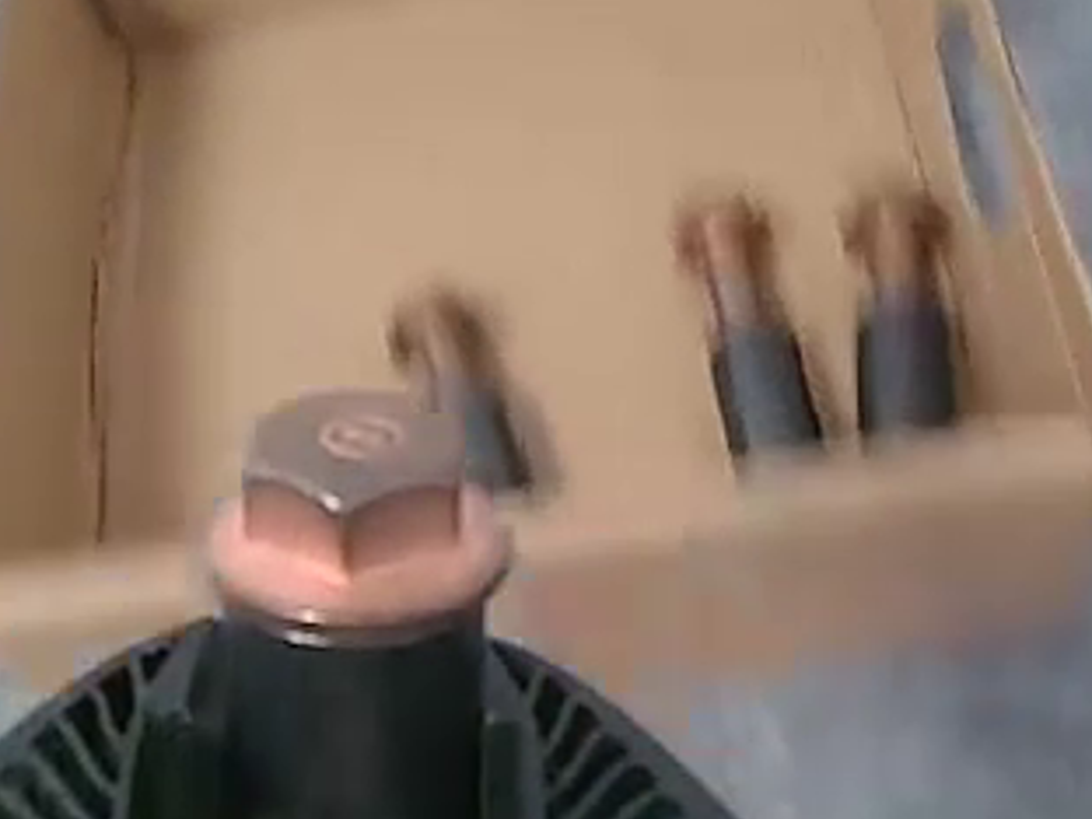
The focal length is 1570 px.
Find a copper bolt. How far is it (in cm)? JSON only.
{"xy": [726, 236], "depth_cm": 32.4}
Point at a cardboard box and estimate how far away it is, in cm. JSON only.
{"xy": [358, 29], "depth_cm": 39.2}
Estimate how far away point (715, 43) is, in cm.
36.6
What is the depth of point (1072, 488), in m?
0.235
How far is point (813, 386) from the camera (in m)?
0.314
